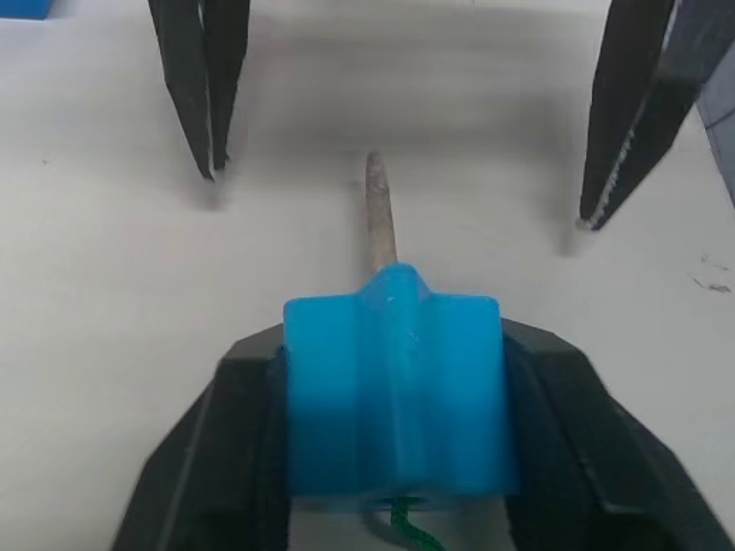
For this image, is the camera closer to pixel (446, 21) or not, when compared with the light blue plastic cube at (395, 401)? no
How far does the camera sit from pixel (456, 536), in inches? That's 3.5in.
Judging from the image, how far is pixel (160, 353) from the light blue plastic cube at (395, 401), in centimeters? Approximately 5.1cm.
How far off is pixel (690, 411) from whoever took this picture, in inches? Estimated at 4.1in.
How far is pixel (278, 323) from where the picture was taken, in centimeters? Estimated at 9.6cm.
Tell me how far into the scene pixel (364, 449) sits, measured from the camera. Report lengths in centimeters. Maybe 7.4cm.
